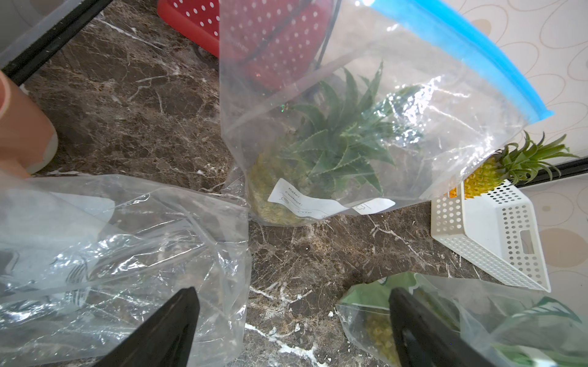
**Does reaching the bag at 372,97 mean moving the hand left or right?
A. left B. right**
B. right

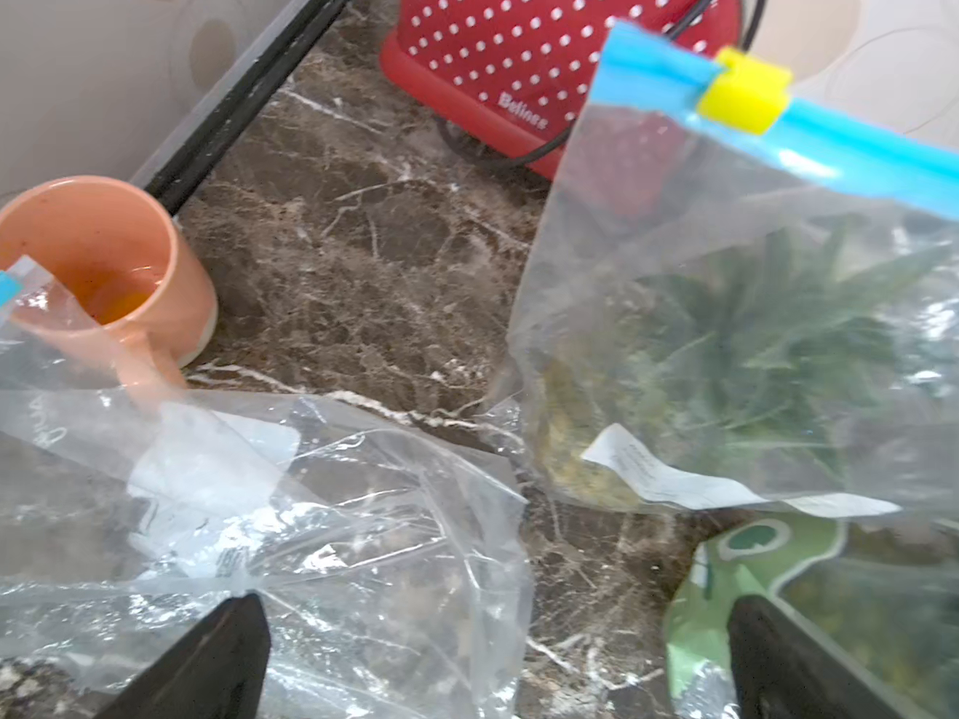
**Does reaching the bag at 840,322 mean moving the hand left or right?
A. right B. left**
A. right

